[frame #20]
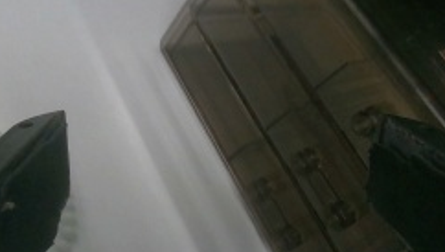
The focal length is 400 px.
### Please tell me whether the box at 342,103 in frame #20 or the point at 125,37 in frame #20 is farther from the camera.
point at 125,37 in frame #20

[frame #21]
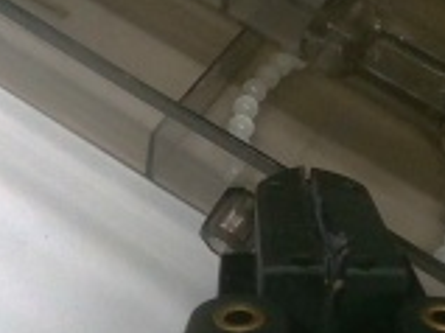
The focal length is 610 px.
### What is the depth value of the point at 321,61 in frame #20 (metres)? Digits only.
0.169

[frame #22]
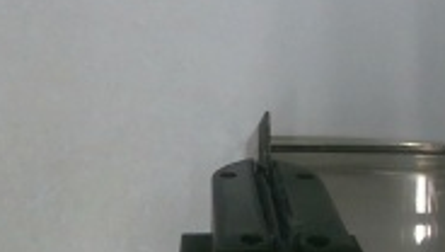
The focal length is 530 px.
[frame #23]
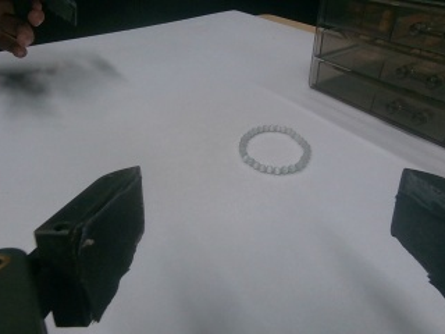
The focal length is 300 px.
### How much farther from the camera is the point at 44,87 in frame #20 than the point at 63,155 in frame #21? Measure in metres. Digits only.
0.045

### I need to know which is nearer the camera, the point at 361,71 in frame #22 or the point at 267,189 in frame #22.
point at 267,189 in frame #22

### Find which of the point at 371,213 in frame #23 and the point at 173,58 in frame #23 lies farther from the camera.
point at 173,58 in frame #23

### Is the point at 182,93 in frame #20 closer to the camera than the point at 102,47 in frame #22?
no

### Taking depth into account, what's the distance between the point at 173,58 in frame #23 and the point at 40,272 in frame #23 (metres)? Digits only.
0.420

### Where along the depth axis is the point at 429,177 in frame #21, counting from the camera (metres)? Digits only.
0.147

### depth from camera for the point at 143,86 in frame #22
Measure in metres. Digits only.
0.129

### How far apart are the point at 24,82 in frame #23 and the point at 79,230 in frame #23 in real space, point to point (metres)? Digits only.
0.420

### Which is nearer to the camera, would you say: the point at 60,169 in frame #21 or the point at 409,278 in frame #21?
point at 409,278 in frame #21

